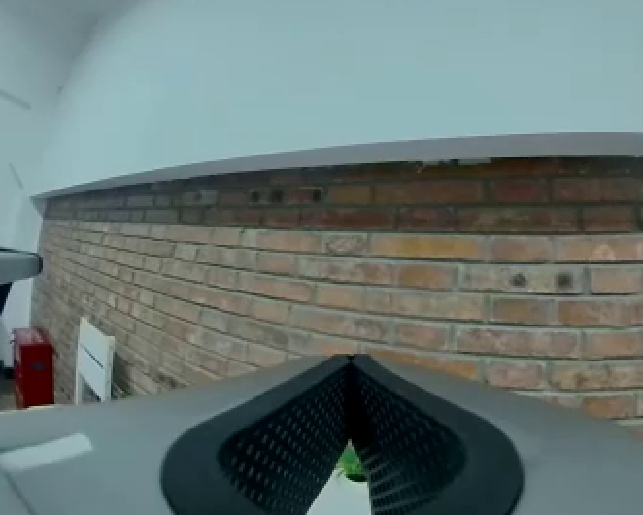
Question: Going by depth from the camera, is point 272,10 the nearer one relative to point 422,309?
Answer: no

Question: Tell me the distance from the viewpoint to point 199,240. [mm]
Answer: 880

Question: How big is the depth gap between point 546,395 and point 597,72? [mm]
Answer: 131

